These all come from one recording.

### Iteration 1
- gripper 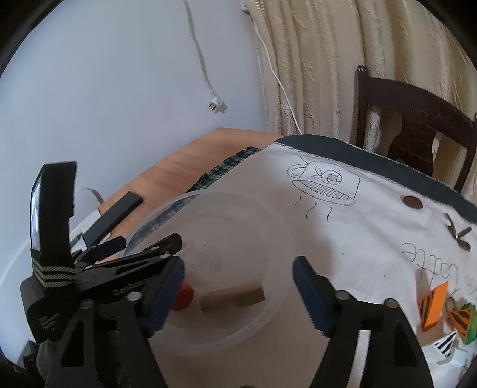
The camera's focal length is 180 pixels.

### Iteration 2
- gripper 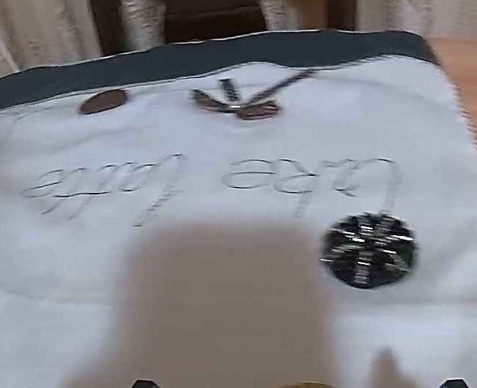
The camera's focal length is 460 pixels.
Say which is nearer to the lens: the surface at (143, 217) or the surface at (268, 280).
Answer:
the surface at (268, 280)
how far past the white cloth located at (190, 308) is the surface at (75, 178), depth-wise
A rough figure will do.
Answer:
approximately 115 millimeters
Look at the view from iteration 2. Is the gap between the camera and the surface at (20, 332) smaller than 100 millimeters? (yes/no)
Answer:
no
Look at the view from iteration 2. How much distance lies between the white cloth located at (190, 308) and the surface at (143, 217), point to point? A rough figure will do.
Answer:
approximately 77 millimeters
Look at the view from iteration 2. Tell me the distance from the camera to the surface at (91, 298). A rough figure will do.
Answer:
approximately 213 millimeters
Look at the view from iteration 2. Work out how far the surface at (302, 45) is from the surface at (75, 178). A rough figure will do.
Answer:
approximately 245 millimeters
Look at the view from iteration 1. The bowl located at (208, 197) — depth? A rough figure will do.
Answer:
approximately 310 millimeters
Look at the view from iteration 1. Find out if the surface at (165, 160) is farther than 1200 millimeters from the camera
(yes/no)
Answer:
no
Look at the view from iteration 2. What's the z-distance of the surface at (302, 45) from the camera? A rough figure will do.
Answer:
approximately 424 millimeters
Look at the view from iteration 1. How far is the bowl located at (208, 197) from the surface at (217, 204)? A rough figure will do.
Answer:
approximately 27 millimeters
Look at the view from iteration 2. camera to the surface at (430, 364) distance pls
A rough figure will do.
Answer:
approximately 149 millimeters
